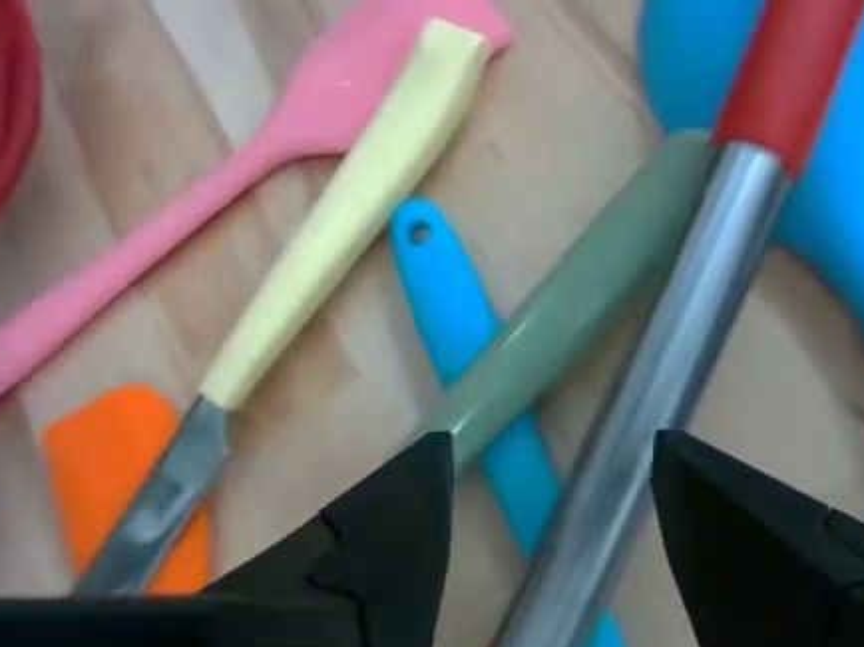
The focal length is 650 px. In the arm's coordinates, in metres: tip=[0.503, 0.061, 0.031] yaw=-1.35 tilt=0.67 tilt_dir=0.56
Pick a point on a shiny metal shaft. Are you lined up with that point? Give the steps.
Shiny metal shaft: pixel (578, 564)
Spot straight below the gripper: (581, 476)
Offset right in the image: about -0.002 m
Offset up in the image: about -0.016 m
Image right, in the arm's axes = (cos(yaw), sin(yaw)) = (cos(-1.35), sin(-1.35)) = (0.219, -0.976)
Image up, in the arm's axes = (-sin(yaw), cos(yaw)) = (0.976, 0.219)
Move = offset right * image right + offset up * image up = -0.002 * (0.219, -0.976) + (-0.016) * (0.976, 0.219) = (-0.016, -0.002) m
Goal = tip + move = (0.503, 0.061) + (-0.016, -0.002) = (0.487, 0.059) m
Length of the move = sqrt((-0.016)^2 + (-0.002)^2) = 0.016 m
Lined up (within 0.02 m)? 0.016 < 0.02, so yes
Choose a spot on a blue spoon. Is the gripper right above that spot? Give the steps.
Blue spoon: pixel (843, 225)
Spot straight below the gripper: (581, 476)
Offset right in the image: about 0.055 m
Offset up in the image: about 0.054 m
Image right, in the arm's axes = (cos(yaw), sin(yaw)) = (cos(-1.35), sin(-1.35)) = (0.219, -0.976)
Image up, in the arm's axes = (-sin(yaw), cos(yaw)) = (0.976, 0.219)
Move = offset right * image right + offset up * image up = 0.055 * (0.219, -0.976) + 0.054 * (0.976, 0.219) = (0.065, -0.042) m
Goal = tip + move = (0.503, 0.061) + (0.065, -0.042) = (0.568, 0.019) m
Length of the move = sqrt(0.065^2 + (-0.042)^2) = 0.077 m
Lined up (within 0.02 m)? 0.077 >= 0.02, so no
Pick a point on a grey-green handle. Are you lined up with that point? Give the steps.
Grey-green handle: pixel (618, 257)
Spot straight below the gripper: (581, 476)
Offset right in the image: about 0.008 m
Offset up in the image: about 0.045 m
Image right, in the arm's axes = (cos(yaw), sin(yaw)) = (cos(-1.35), sin(-1.35)) = (0.219, -0.976)
Image up, in the arm's axes = (-sin(yaw), cos(yaw)) = (0.976, 0.219)
Move = offset right * image right + offset up * image up = 0.008 * (0.219, -0.976) + 0.045 * (0.976, 0.219) = (0.046, 0.002) m
Goal = tip + move = (0.503, 0.061) + (0.046, 0.002) = (0.549, 0.063) m
Length of the move = sqrt(0.046^2 + 0.002^2) = 0.046 m
Lined up (within 0.02 m)? 0.046 >= 0.02, so no
